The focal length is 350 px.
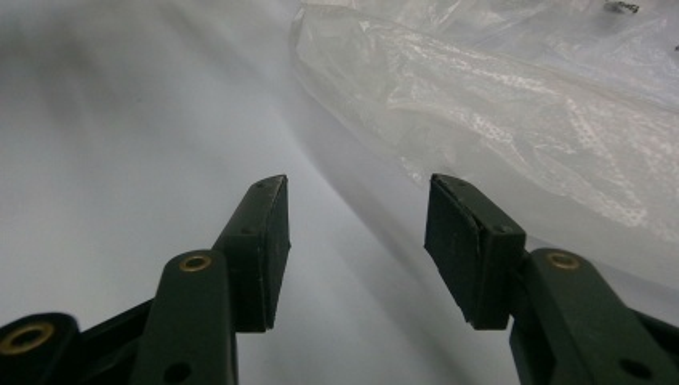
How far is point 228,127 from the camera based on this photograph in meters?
0.178

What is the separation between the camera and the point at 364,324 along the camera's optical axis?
12.3 cm

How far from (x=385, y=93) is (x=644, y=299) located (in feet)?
0.413

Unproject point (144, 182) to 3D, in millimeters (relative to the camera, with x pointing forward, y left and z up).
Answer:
(168, 94, 5)

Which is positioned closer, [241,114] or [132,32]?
[241,114]

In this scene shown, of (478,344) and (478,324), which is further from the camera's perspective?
(478,344)

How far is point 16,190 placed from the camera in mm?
176

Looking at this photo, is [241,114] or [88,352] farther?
[241,114]

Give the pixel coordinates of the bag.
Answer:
(519, 105)

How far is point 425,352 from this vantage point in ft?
0.380

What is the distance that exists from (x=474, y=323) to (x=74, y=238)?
0.171m

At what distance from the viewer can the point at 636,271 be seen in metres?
0.119

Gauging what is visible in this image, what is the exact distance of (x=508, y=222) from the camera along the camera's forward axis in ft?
0.239

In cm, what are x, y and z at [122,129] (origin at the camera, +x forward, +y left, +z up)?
(18.8, 11.7, 3.4)

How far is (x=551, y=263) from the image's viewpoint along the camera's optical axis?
66 mm

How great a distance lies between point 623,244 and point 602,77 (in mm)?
83

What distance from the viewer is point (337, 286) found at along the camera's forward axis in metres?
0.131

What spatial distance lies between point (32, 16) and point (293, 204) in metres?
0.274
